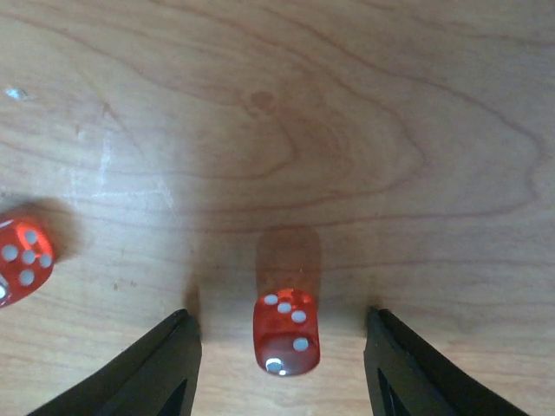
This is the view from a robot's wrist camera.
Does the red die near <286, 314> measure less than 3 cm from side to side? (yes/no)
Yes.

